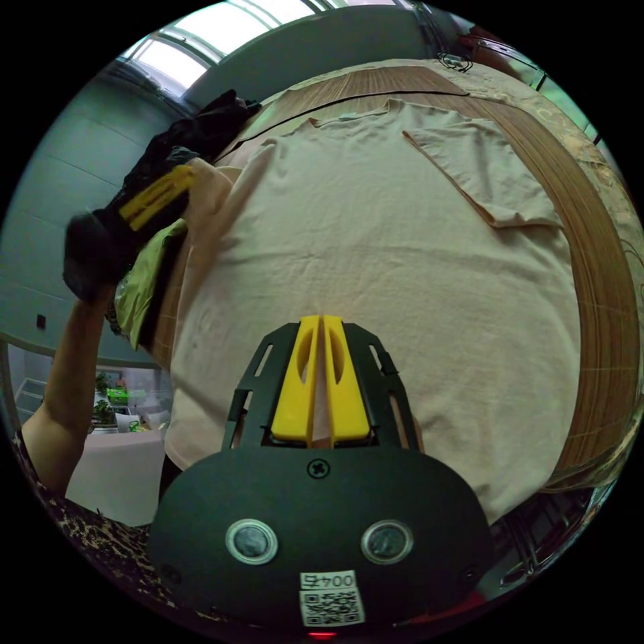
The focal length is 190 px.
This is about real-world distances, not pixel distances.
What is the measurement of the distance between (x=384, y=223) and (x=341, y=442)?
185 mm

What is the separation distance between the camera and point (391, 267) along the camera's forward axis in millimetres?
151

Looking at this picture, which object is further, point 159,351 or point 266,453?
point 159,351

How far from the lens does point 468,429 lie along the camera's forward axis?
100 mm

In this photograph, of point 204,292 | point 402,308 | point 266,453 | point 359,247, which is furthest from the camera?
point 204,292

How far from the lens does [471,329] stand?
115 millimetres

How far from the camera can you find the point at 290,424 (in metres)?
0.062

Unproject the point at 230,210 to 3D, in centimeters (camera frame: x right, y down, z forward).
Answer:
(-17.6, -22.1, 28.7)

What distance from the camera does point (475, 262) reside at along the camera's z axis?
0.395ft

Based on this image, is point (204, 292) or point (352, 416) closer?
point (352, 416)

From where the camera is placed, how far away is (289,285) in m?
0.195

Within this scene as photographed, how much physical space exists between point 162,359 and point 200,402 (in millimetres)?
193

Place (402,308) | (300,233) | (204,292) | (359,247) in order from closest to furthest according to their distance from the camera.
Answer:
(402,308)
(359,247)
(300,233)
(204,292)

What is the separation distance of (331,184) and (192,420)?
1.342 ft

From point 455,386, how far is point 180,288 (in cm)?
47.9

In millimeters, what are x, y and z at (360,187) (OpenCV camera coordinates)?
(44, -165, 182)

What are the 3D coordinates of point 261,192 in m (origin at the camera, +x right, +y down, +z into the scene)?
(-0.108, -0.233, 0.264)

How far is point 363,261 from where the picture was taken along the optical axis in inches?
6.44

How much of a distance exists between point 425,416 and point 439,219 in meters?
0.173

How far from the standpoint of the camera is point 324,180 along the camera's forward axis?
0.686 feet

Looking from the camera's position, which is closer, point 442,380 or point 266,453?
point 266,453

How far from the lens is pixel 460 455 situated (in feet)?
0.321

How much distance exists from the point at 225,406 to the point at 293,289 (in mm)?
171
